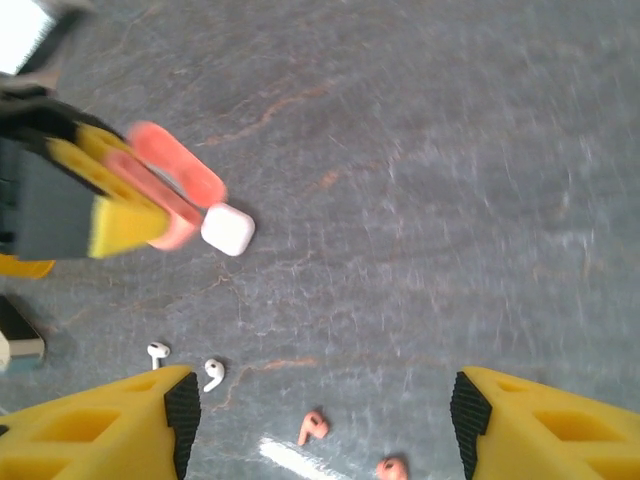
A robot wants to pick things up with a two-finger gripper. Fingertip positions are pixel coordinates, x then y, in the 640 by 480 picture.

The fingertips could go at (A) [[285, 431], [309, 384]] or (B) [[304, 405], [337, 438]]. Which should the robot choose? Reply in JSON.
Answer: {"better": "B", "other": "misses"}

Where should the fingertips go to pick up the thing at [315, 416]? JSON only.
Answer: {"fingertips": [[300, 407], [335, 445]]}

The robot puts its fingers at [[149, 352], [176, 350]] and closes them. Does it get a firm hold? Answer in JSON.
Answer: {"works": true}

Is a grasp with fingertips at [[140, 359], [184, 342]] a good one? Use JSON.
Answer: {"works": true}

